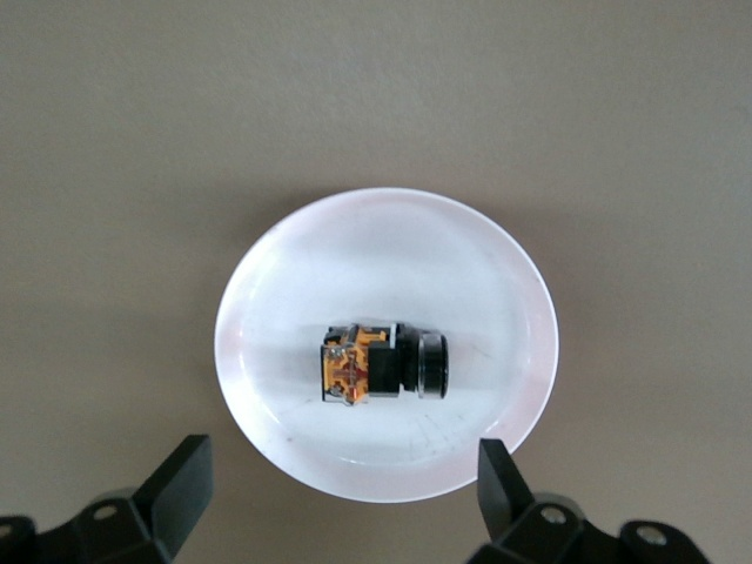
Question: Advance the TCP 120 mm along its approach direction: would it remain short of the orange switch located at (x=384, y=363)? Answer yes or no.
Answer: No

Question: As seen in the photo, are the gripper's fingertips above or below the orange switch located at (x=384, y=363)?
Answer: Below

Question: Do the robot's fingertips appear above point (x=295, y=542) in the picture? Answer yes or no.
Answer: Yes

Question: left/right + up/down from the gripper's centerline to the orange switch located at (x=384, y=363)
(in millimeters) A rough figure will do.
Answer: 15 to the right, 10 up

